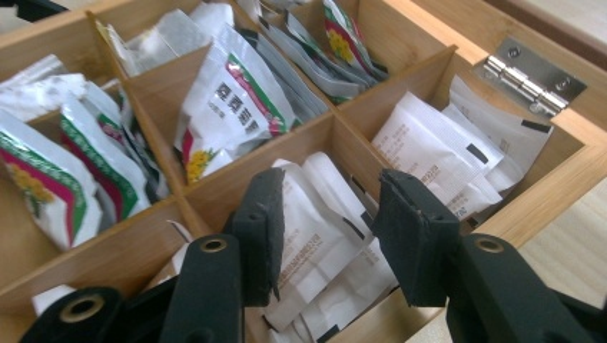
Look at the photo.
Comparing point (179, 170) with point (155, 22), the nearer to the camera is point (179, 170).
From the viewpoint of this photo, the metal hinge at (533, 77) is 13.5 cm away.
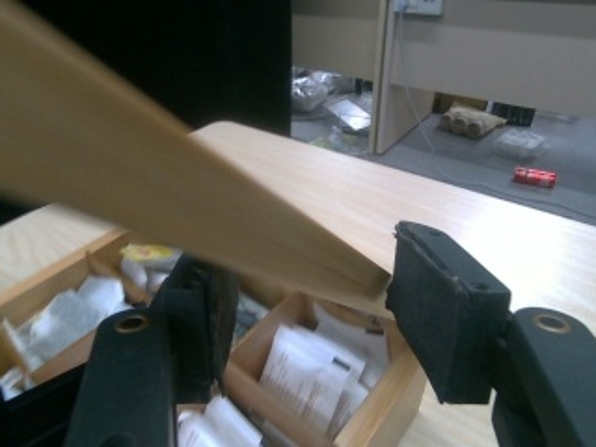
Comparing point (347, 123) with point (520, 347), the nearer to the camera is point (520, 347).
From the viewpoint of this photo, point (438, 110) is 217.9 cm away.
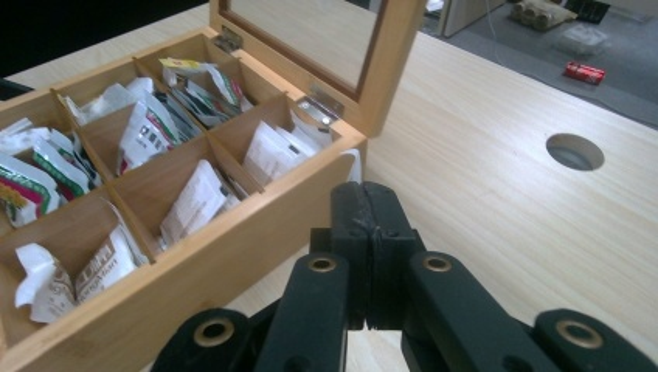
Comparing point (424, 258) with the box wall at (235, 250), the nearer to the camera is point (424, 258).
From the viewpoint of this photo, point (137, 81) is 29.3 cm away.
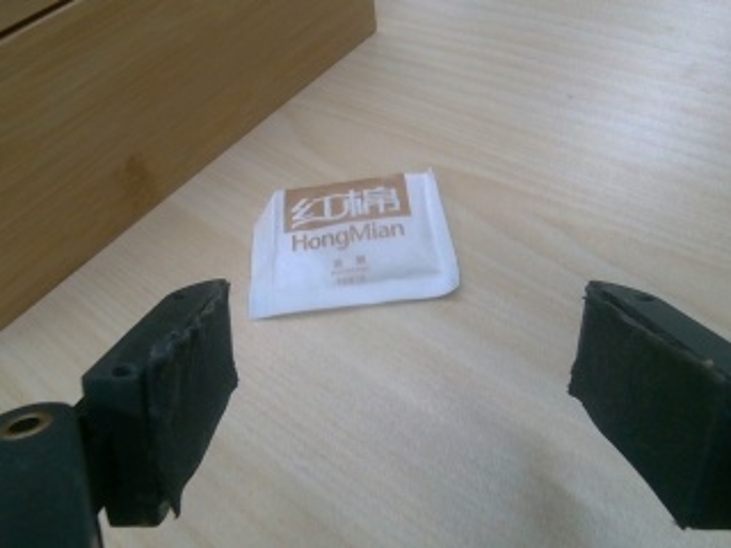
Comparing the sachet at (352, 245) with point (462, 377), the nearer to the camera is point (462, 377).
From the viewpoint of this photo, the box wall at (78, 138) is 16.0 cm away.
